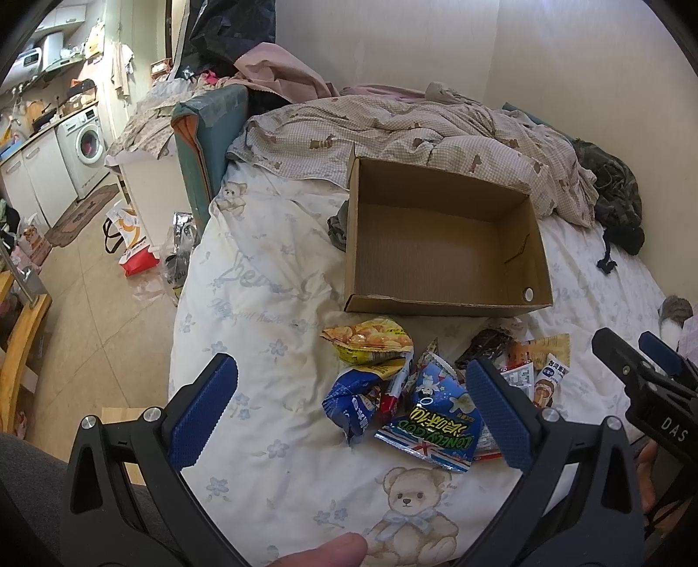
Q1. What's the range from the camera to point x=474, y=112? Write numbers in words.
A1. Sixty-eight centimetres.

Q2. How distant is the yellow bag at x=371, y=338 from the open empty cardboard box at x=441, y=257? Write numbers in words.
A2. Twenty-one centimetres.

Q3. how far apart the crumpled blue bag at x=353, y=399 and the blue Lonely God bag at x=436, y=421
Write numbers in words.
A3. Eight centimetres.

